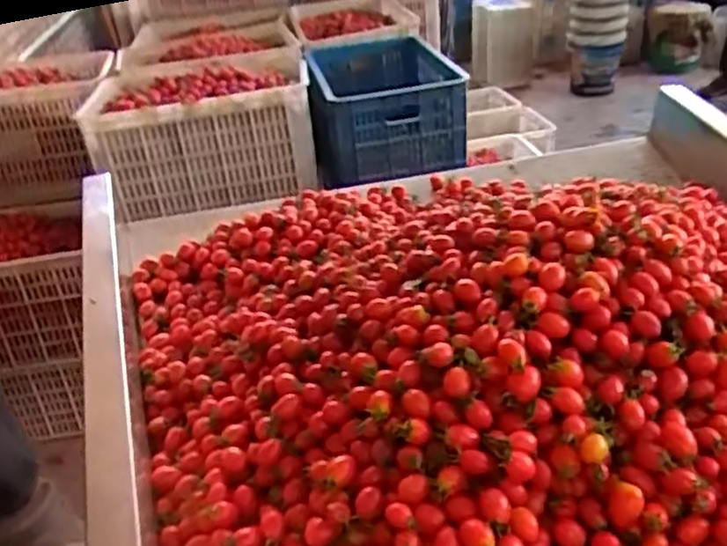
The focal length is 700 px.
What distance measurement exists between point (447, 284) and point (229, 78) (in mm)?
1141

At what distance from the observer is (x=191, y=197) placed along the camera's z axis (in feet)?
5.504

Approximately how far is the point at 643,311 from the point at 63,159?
1631 mm

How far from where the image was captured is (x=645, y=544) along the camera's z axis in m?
0.571

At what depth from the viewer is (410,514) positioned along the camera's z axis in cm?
57.5

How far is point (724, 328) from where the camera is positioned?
2.252 feet

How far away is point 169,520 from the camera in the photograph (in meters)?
0.690

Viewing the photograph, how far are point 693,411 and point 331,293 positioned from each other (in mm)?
408

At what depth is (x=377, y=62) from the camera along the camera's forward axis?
1.828m

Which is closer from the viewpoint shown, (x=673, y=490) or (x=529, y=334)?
(x=673, y=490)

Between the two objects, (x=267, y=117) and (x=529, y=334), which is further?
(x=267, y=117)

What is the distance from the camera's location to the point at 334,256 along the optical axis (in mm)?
968

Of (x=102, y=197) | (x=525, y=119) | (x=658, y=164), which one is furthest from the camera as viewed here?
(x=525, y=119)

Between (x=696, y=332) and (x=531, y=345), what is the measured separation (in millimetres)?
169

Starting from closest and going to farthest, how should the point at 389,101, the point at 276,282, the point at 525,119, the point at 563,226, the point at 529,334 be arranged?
the point at 529,334 < the point at 563,226 < the point at 276,282 < the point at 389,101 < the point at 525,119

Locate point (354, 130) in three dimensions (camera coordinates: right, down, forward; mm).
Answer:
(-21, -323, 1587)

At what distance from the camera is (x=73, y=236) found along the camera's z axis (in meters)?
1.985

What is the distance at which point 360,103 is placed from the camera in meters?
1.555

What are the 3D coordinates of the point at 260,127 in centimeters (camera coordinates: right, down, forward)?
(-23.0, -32.7, 157.0)

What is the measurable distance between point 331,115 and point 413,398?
1.136 meters

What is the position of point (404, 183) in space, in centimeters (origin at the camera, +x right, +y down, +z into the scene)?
(7.9, -17.2, 134.2)

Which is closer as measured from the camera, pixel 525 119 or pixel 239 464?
pixel 239 464

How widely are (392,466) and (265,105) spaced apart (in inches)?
43.26
